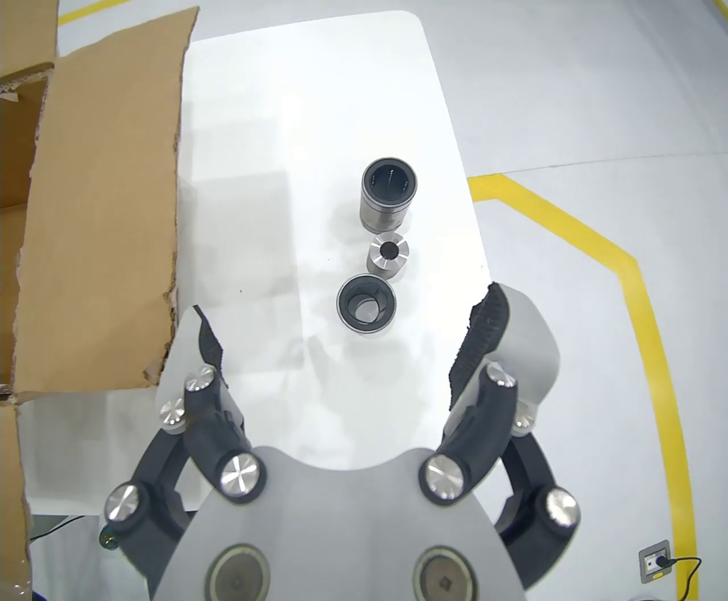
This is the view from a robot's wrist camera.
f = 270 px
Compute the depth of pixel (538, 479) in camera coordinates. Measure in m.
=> approximately 0.069 meters
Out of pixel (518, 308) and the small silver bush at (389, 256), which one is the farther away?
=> the small silver bush at (389, 256)
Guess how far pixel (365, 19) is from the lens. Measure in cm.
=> approximately 35.9 centimeters
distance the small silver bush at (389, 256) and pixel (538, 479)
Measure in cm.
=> approximately 20.9 centimeters
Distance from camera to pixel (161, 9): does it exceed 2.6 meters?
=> no
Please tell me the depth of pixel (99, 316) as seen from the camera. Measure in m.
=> approximately 0.130 meters
